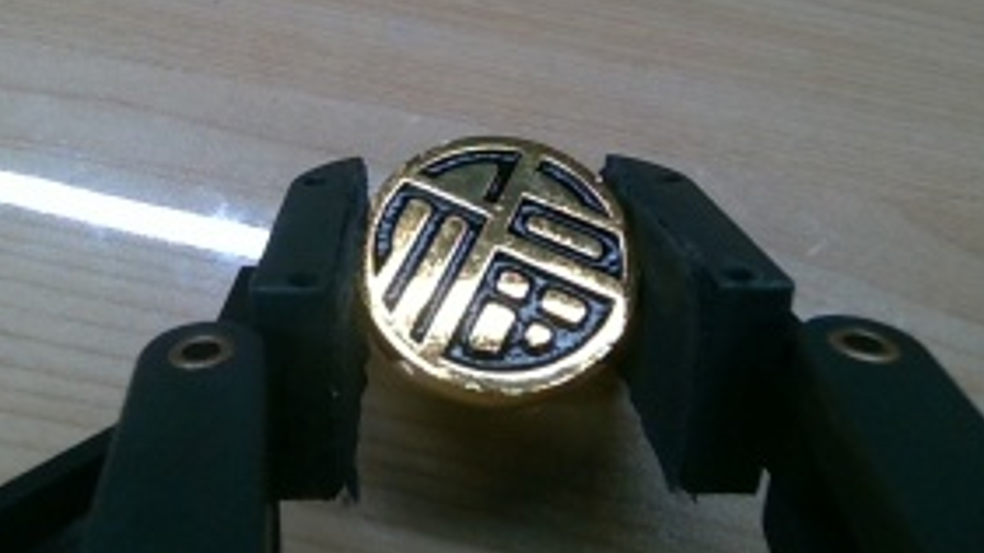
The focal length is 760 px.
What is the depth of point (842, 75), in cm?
13.8
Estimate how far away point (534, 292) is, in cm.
8.3
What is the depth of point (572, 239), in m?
0.086
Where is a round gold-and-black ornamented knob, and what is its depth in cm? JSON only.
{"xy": [495, 246], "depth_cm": 8.6}
